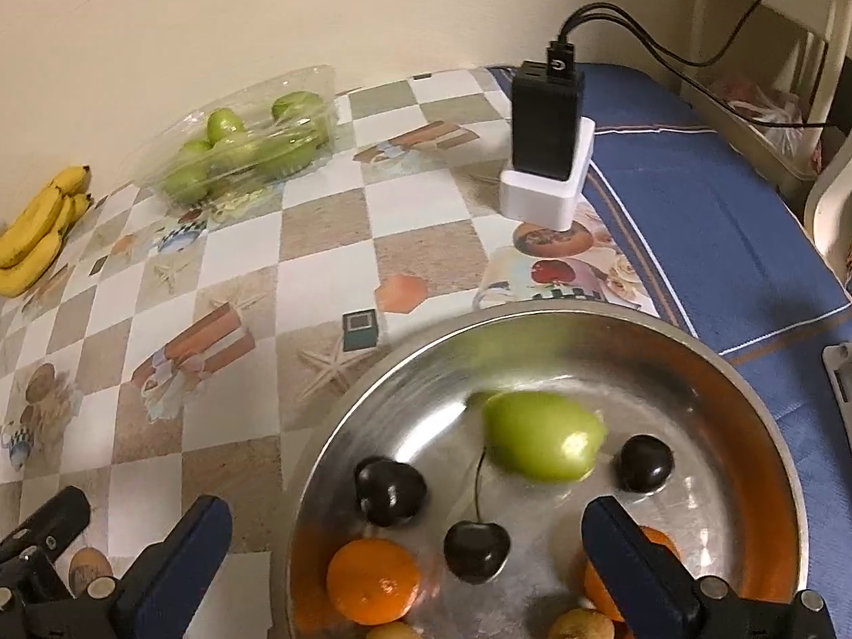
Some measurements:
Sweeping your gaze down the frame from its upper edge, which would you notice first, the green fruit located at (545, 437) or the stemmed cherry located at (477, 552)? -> The green fruit
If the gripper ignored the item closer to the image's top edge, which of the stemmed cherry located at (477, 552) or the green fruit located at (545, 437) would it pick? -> The stemmed cherry
